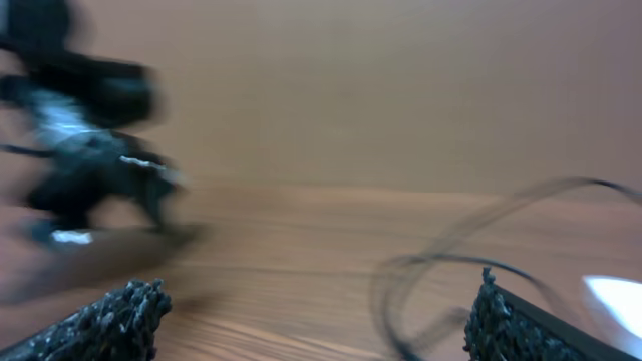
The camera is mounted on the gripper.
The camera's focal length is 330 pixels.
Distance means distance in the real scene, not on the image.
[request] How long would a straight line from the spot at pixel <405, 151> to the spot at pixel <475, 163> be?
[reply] 0.122 meters
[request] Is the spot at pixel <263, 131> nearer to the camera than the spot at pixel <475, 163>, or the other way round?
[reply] the spot at pixel <475, 163>
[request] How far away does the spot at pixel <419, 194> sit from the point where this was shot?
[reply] 0.604 meters
